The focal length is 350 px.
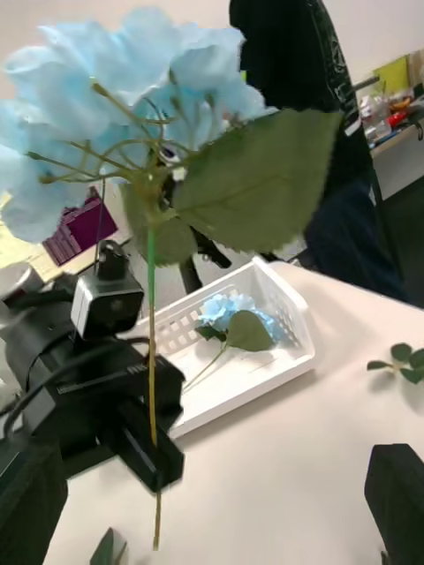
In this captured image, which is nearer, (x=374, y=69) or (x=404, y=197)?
(x=374, y=69)

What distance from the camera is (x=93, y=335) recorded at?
0.786ft

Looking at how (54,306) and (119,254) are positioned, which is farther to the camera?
(54,306)

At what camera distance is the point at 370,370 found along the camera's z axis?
51.5cm

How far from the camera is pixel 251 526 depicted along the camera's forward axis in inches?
15.86

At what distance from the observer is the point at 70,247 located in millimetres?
1803

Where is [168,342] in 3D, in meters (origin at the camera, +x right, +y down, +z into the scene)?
(-0.088, 0.132, 0.776)

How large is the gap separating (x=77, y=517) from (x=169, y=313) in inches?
15.36

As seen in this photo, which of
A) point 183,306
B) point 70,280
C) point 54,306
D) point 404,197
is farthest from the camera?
point 404,197

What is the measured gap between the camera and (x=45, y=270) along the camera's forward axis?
172.9 centimetres

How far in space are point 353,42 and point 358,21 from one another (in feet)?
0.349

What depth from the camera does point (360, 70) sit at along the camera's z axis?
83.27 inches

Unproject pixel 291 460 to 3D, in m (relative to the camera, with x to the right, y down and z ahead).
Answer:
(0.109, 0.232, 0.452)

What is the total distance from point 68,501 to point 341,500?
1.421 ft

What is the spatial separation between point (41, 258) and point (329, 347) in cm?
154.1

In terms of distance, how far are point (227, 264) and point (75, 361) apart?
3.026 ft

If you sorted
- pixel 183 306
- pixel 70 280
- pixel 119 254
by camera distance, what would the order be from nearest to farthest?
pixel 119 254
pixel 70 280
pixel 183 306

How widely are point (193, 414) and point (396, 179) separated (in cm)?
269.9

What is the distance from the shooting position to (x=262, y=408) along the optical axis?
1.800 feet

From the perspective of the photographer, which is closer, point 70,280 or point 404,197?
point 70,280

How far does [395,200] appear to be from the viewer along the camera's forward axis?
8.521 feet

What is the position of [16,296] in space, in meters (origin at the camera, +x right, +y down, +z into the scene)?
(-0.185, 0.012, 0.335)

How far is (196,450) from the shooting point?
53.5 cm
